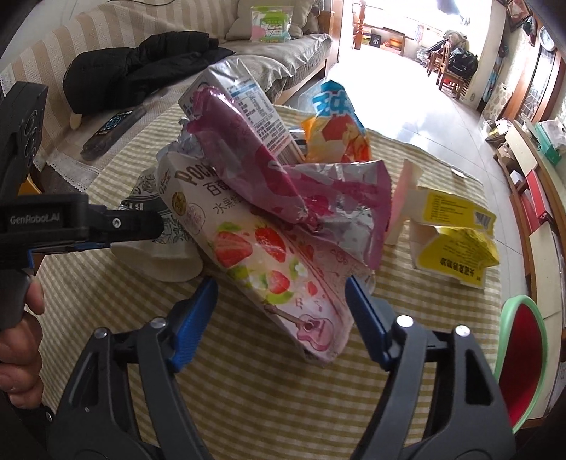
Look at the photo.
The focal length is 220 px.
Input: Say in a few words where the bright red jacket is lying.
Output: The jacket is black, on the sofa.
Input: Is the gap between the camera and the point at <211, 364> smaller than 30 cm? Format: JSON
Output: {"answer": true}
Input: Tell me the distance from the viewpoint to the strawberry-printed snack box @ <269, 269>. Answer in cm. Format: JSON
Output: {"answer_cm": 11}
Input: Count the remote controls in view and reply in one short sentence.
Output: There is one remote control in view.
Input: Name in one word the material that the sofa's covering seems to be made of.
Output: Fabric
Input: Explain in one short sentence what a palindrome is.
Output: A palindrome is a word or phrase that reads the same forwards and backwards.
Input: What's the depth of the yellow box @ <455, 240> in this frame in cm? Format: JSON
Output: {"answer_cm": 13}
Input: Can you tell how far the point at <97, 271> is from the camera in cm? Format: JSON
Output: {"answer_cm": 15}
